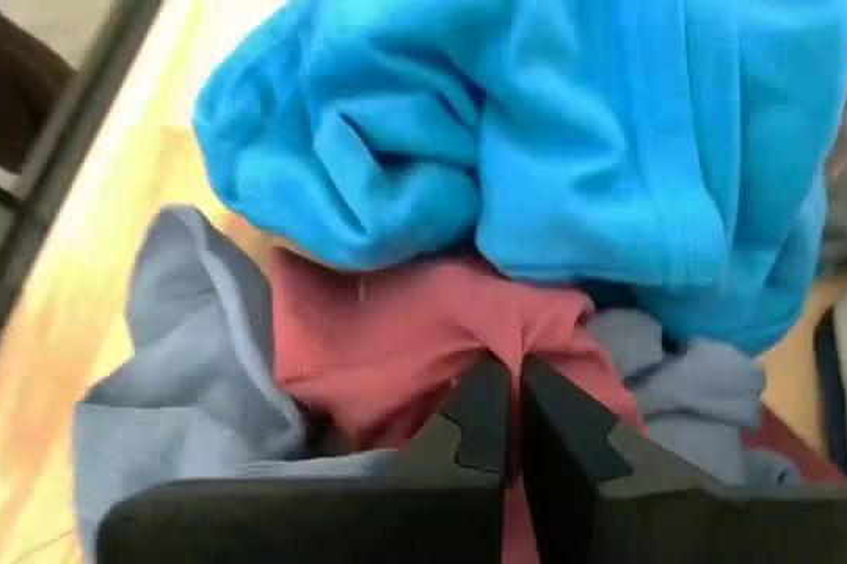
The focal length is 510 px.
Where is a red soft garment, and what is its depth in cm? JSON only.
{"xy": [358, 375], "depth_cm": 12.9}
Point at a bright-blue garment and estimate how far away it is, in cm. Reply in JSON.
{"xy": [598, 132], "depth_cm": 12.4}
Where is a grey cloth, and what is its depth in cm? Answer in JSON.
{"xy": [697, 386], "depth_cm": 14.1}
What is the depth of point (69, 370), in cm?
17.2
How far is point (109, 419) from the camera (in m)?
0.151
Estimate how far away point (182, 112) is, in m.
0.208
